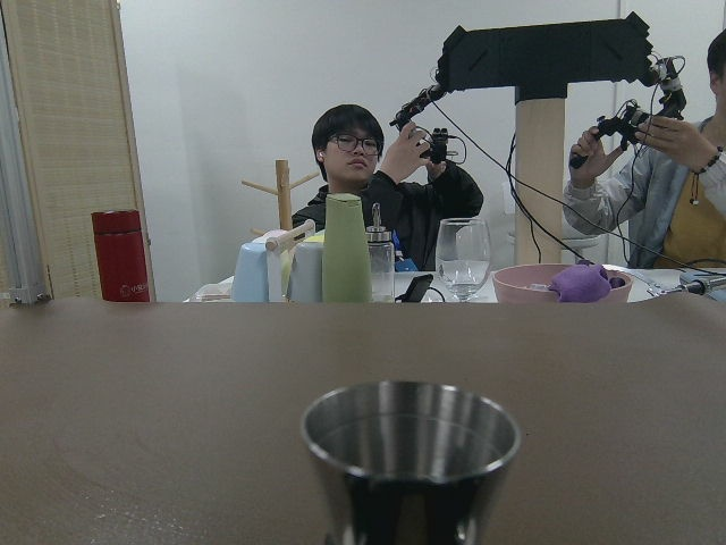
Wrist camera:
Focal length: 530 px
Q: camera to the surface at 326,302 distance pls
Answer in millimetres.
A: About 737 millimetres.
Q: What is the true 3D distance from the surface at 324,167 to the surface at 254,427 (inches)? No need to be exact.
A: 42 inches or so.
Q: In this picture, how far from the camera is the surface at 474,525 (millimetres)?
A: About 206 millimetres from the camera.
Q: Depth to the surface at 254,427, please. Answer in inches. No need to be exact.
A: 14 inches.
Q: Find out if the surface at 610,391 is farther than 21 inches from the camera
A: no
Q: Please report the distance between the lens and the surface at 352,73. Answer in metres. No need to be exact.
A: 2.40 metres or so.
